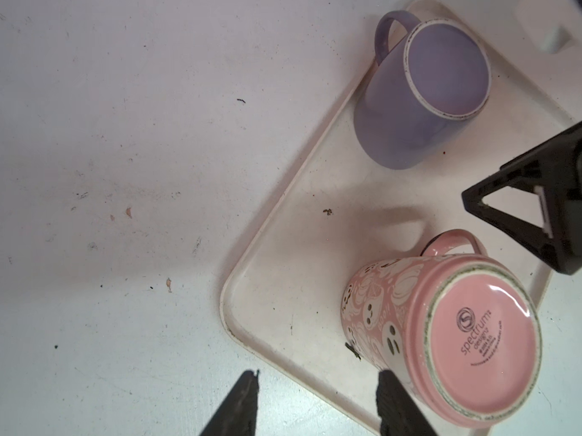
Prompt: Relative to the gripper in the camera image, which side does the pink ghost-print mug seen at <437, 313> occupy, right or left?
Response: right

Prompt: Would the handle seen at <403, 17> mostly fit inside a crop of the image's left half?
Response: no

Prompt: Which way should the camera pan to bring the pink ghost-print mug seen at <437, 313> to the centre of the view, left or right?
Response: right

Prompt: Between the handle seen at <403, 17> and the image centre, which has the smaller pixel x-coordinate, the centre or the object?
Response: the centre

